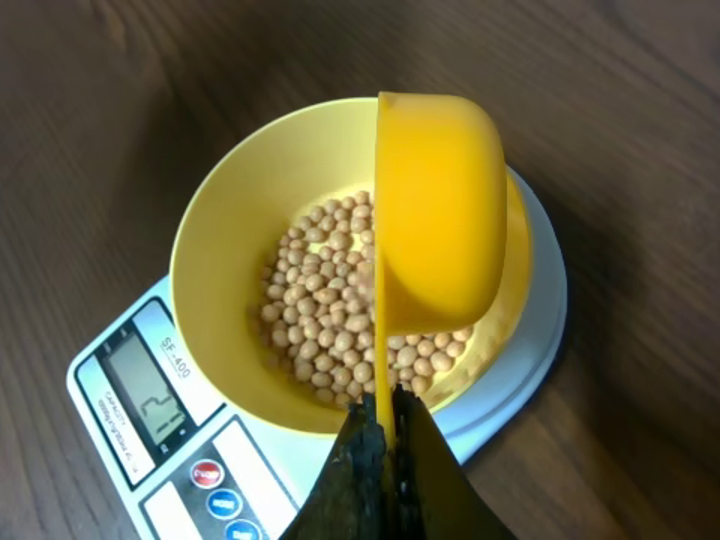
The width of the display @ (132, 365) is 18 mm.
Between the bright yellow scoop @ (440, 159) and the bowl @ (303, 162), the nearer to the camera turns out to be the bright yellow scoop.
